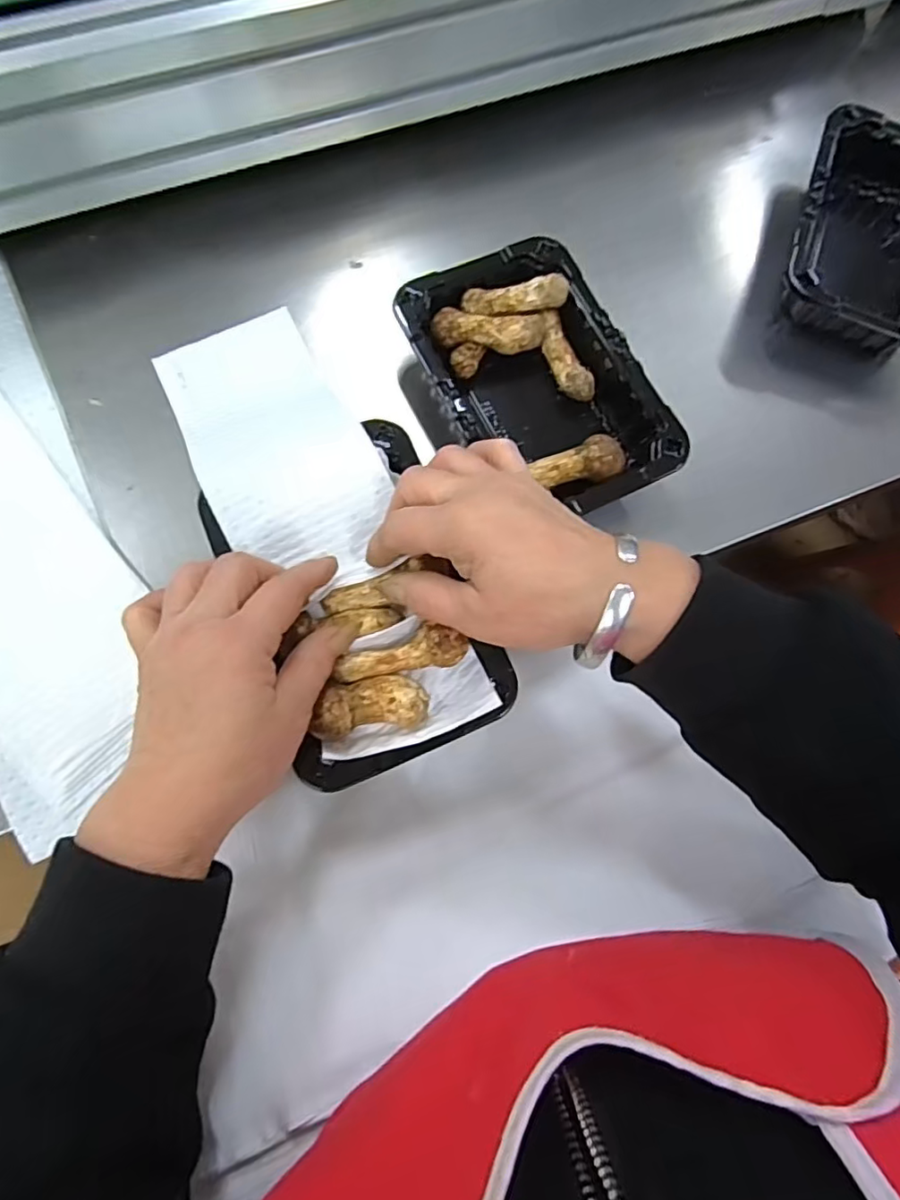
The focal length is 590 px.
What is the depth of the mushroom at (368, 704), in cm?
30.5
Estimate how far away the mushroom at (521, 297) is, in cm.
39.0
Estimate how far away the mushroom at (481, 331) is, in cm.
39.0
